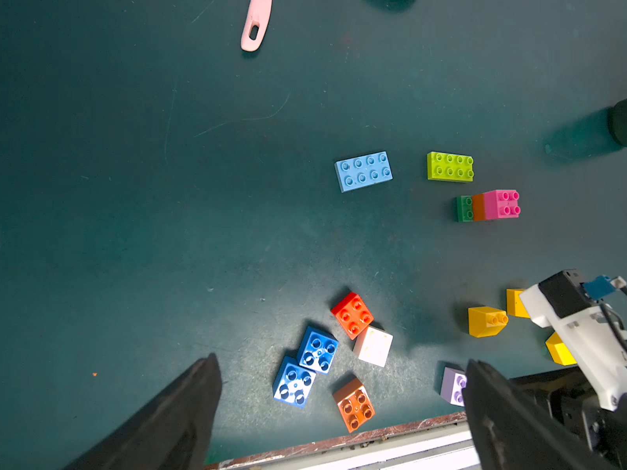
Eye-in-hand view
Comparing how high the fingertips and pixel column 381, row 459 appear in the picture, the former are higher.
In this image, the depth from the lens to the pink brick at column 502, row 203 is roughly 30 cm.
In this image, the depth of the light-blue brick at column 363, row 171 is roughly 30 cm.
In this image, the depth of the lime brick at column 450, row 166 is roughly 33 cm.
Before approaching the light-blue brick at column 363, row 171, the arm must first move 2 cm to the right and 1 cm up.
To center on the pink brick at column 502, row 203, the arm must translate right.
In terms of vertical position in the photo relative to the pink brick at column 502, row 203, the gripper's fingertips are further down.
